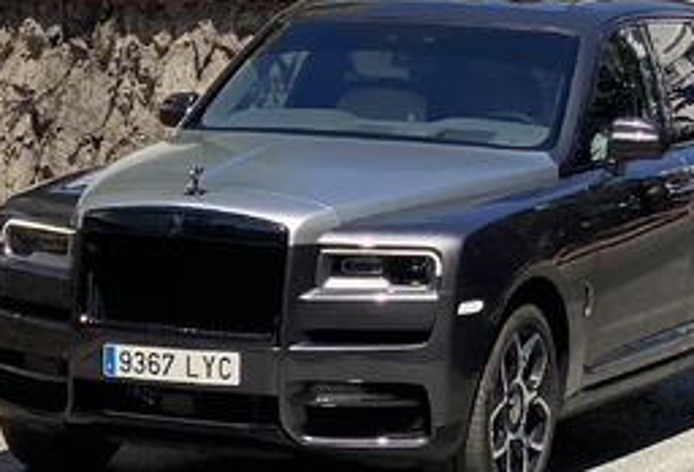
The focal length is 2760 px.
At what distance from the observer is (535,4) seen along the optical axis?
11.3 meters

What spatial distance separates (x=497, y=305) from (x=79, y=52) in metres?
6.15

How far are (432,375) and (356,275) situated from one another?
43 centimetres

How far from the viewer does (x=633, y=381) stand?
10.9 m

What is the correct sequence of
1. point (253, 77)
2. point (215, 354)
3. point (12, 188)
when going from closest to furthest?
point (215, 354), point (253, 77), point (12, 188)

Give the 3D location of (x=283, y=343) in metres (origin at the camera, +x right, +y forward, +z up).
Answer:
(-0.22, 9.34, -0.36)

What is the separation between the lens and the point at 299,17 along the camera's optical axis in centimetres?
1130

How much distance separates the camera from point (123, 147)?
620 inches

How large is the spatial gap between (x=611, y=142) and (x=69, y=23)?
210 inches

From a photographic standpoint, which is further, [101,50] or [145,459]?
[101,50]

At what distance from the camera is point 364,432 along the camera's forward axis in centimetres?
944

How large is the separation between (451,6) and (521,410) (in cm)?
202

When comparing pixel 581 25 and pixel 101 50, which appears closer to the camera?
pixel 581 25

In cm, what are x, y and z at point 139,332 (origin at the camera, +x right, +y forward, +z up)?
(-71, 952, -33)

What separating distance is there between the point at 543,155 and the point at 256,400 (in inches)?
65.6

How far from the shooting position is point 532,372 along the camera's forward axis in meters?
9.97

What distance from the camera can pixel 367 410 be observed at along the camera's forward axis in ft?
30.9

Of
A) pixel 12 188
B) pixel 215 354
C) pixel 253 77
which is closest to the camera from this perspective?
pixel 215 354

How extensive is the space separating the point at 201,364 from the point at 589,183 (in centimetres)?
184

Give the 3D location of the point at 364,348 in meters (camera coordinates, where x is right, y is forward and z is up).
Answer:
(0.06, 9.32, -0.38)

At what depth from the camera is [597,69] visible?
10892mm

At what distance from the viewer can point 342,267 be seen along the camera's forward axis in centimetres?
939
